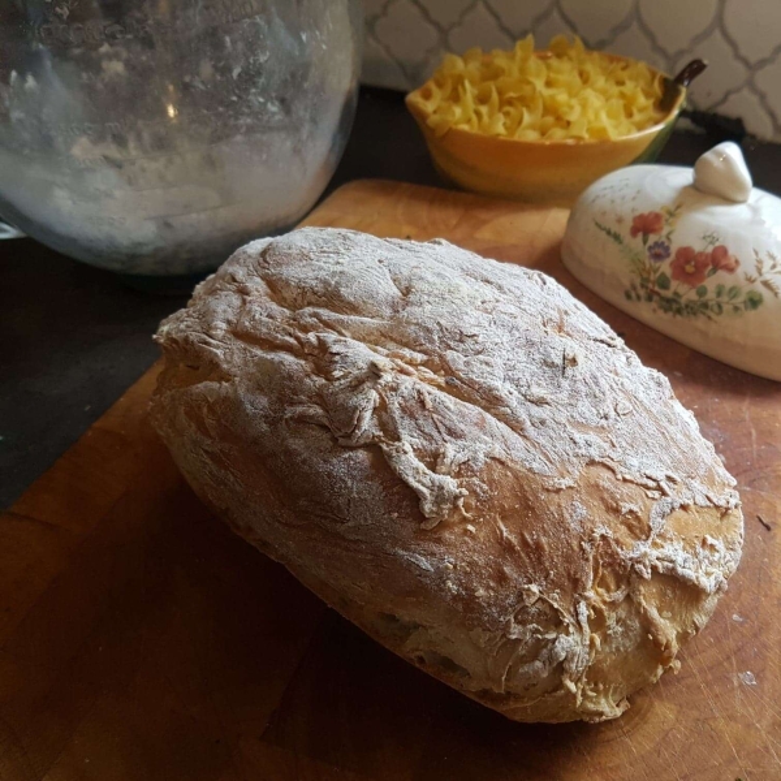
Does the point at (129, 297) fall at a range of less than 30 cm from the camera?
no
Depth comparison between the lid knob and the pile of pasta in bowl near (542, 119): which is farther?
the pile of pasta in bowl
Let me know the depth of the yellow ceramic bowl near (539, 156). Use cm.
approximately 65.2 cm
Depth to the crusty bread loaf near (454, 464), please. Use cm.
approximately 43.2 cm
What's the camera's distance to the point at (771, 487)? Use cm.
approximately 50.8 cm
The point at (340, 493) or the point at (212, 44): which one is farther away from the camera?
the point at (212, 44)
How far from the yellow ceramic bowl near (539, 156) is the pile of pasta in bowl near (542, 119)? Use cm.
approximately 2.6 cm
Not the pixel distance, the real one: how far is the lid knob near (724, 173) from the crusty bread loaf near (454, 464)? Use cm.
approximately 24.5 cm
